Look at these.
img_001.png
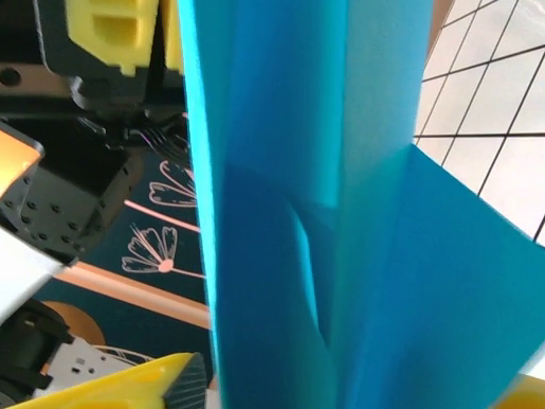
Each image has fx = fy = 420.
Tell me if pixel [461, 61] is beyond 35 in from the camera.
no

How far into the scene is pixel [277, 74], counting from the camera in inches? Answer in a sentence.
It's about 2.5 in away.

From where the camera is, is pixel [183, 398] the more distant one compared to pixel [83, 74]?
no

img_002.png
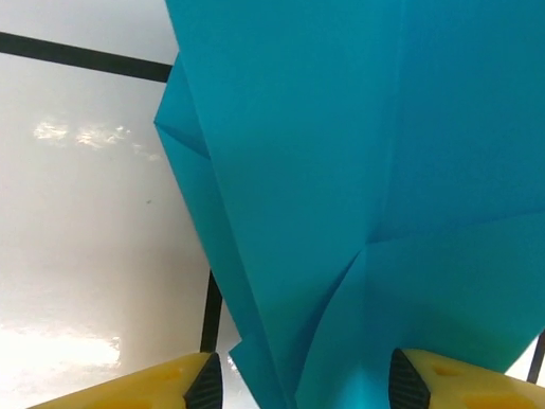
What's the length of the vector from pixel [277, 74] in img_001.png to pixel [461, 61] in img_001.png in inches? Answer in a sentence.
They're about 24.2 in apart.

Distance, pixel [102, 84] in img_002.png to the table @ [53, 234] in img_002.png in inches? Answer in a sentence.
I'd say 1.4 in.

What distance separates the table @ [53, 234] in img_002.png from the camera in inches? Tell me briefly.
Depth: 3.8 in.

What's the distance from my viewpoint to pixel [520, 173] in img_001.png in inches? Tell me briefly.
About 15.1 in.

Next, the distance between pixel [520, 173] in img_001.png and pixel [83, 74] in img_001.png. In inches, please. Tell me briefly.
About 15.4 in.

